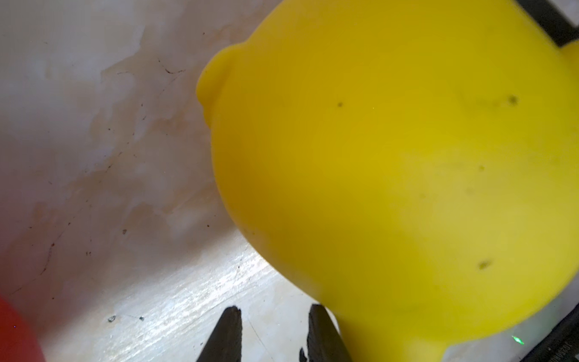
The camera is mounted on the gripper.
(1) Is it the case that the point at (348, 61) is closer to the camera than the point at (117, 353)?
Solution: yep
(2) What is the depth value of the point at (39, 235)?
Solution: 11.0 cm
(3) Let me check the distance from the point at (117, 353) to the point at (188, 269).
Solution: 4.5 cm
(4) Is the point at (188, 269) out past 31 cm from the camera?
Solution: nope
